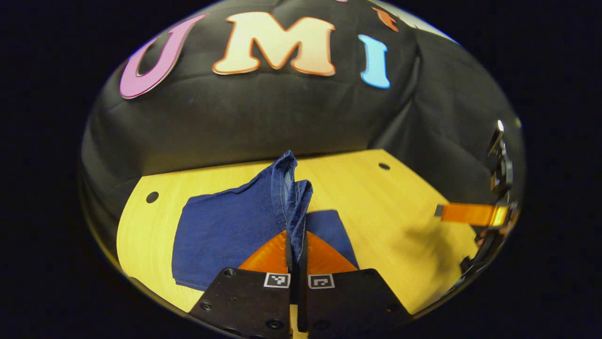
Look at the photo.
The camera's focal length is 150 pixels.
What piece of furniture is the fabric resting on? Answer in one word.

Table

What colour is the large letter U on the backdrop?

The letter U is pink.

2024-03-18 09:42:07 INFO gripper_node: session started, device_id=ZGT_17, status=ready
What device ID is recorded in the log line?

The device ID recorded is ZGT_17.

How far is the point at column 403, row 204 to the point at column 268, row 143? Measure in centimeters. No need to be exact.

44

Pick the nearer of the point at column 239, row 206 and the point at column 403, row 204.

point at column 239, row 206

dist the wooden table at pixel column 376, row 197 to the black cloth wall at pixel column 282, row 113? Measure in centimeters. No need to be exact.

36

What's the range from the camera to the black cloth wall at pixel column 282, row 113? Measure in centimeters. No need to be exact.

37

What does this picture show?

A fisheye view shows a gripper holding a piece of dark blue fabric over a light wooden table, with colourful letters on a black cloth backdrop.

